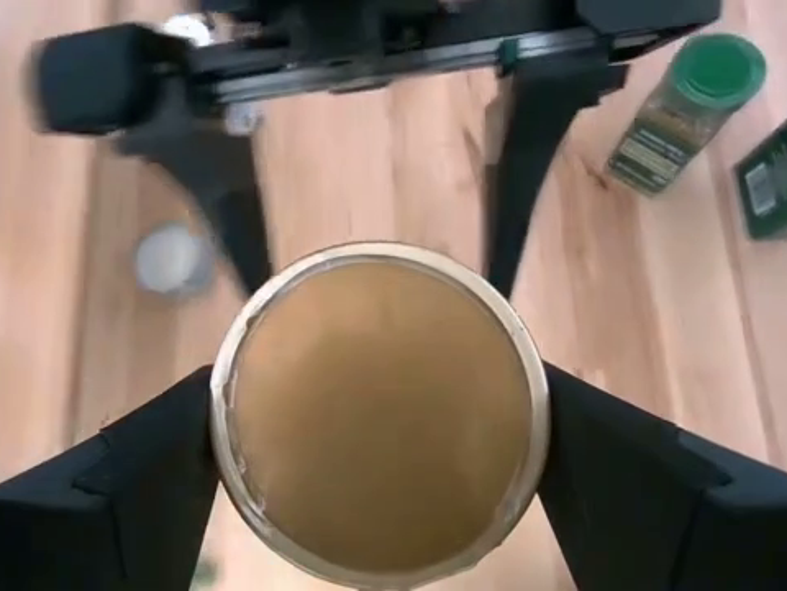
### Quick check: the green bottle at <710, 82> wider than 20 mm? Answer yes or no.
Yes.

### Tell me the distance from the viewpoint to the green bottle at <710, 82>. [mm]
278 mm.

